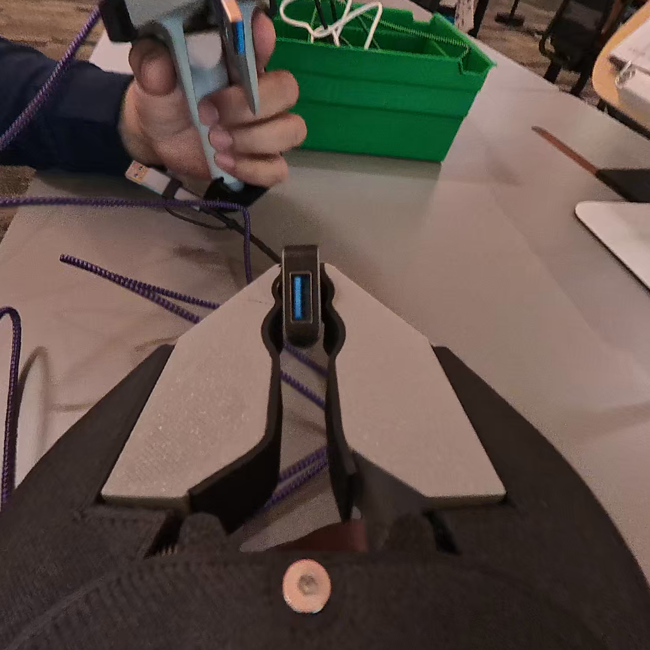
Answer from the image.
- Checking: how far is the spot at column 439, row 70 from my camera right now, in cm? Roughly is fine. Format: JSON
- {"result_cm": 37}
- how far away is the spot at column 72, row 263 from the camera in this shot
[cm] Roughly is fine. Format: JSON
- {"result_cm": 25}
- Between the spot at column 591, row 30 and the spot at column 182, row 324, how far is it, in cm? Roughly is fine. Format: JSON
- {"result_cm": 303}
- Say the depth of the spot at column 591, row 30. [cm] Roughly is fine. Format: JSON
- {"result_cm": 226}
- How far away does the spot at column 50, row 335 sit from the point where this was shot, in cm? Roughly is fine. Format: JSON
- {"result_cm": 22}
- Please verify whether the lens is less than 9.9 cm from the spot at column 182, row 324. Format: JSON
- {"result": false}
